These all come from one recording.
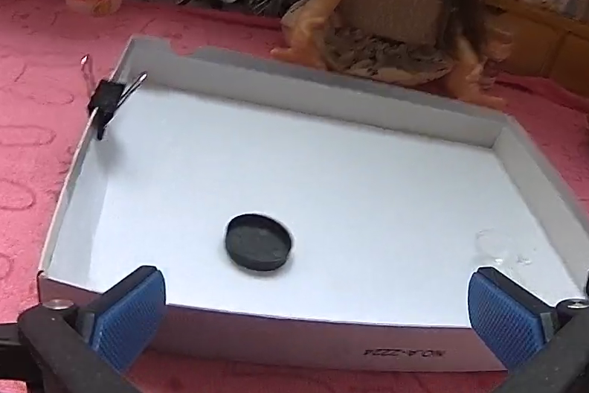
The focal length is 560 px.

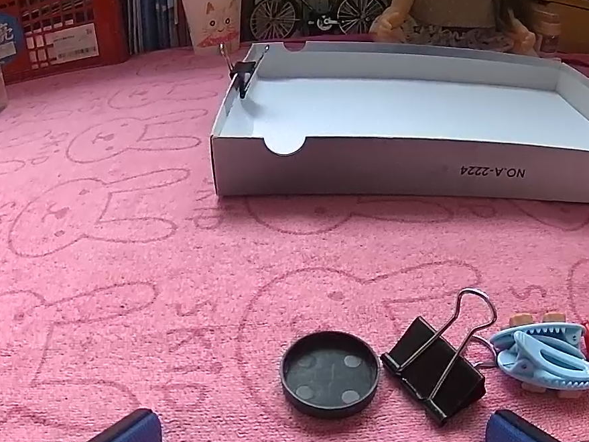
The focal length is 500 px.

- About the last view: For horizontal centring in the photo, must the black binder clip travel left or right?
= left
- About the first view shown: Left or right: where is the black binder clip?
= left
